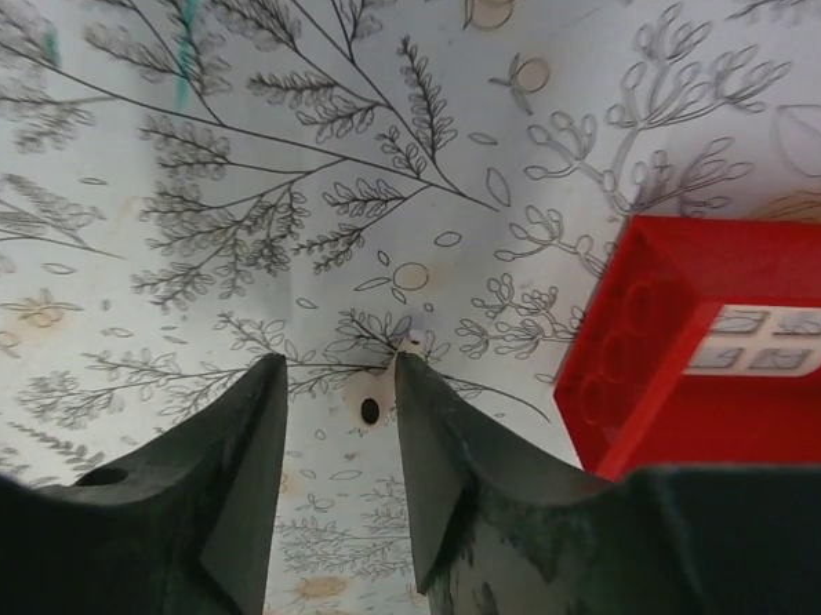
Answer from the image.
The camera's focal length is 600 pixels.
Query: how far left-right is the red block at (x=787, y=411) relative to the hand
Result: Right 135 mm.
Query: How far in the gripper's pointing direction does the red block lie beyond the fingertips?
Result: 5 mm.
